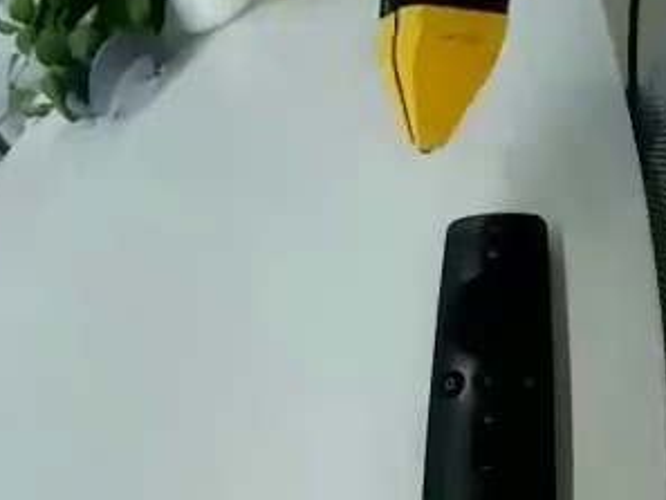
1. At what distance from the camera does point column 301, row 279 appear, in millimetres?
205 mm
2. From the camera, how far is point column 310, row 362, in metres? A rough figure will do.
0.18 m
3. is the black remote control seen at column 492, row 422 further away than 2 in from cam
Yes
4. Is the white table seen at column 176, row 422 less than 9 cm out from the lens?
No
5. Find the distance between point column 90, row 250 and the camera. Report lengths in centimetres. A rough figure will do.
32 cm
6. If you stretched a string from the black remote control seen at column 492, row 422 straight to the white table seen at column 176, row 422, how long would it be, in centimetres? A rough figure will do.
14 cm
